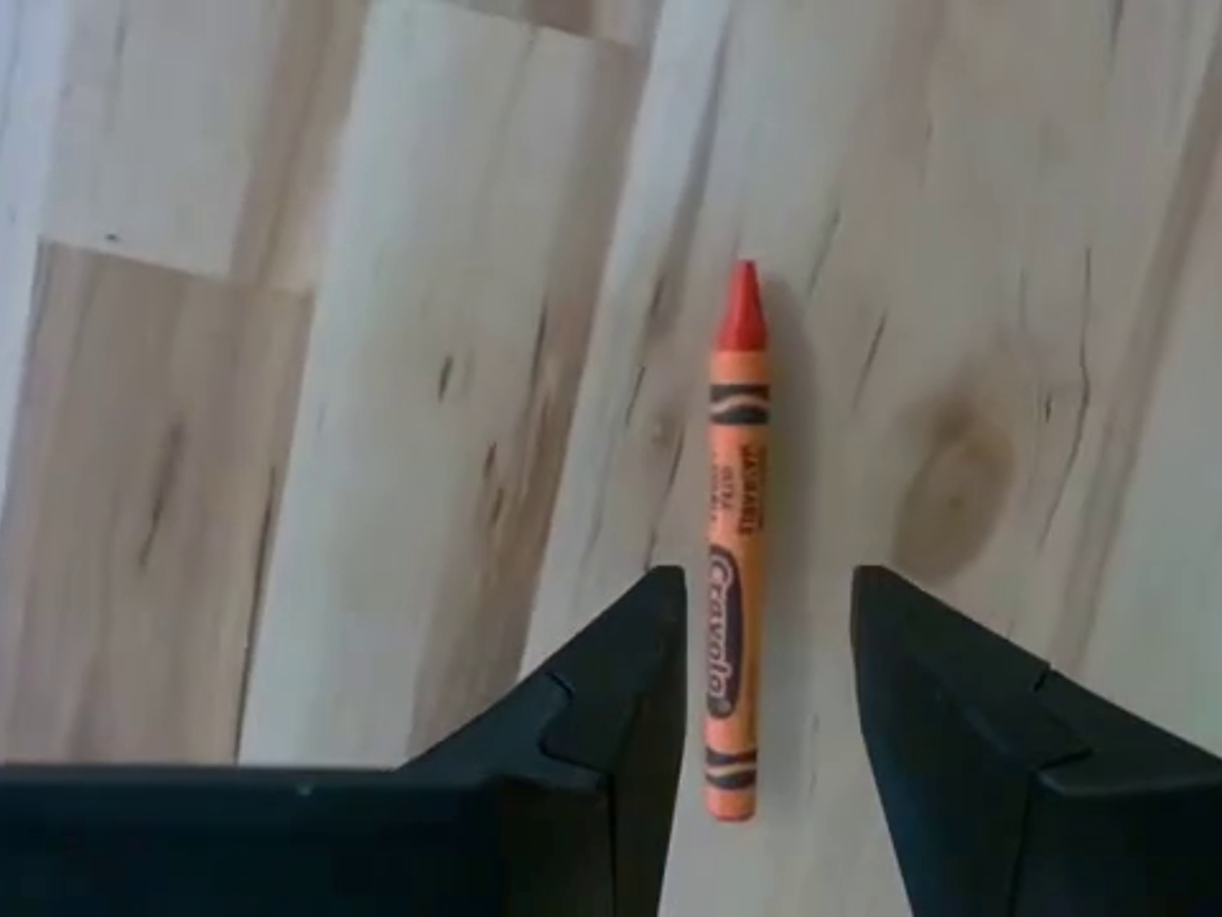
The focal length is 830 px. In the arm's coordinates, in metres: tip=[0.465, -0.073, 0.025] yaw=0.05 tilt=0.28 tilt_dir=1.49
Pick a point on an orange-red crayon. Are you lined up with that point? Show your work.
Orange-red crayon: at (737, 510)
Spot straight below the gripper: (760, 574)
Error right in the picture ≈ -0.004 m
Error up in the picture ≈ 0.010 m
Picture right, in the arm's axes = (cos(yaw), sin(yaw)) = (cos(0.05), sin(0.05)) = (0.999, 0.050)
Picture up, in the arm's axes = (-sin(yaw), cos(yaw)) = (-0.050, 0.999)
Move = error right × picture right + error up × picture up = -0.004 × (0.999, 0.050) + 0.010 × (-0.050, 0.999) = (-0.004, 0.010) m
Goal = tip + move = (0.465, -0.073) + (-0.004, 0.010) = (0.461, -0.063) m
Distance to move = √((-0.004)² + 0.010²) = 0.011 m
Lined up (within 0.02 m)? 0.011 < 0.02, so yes
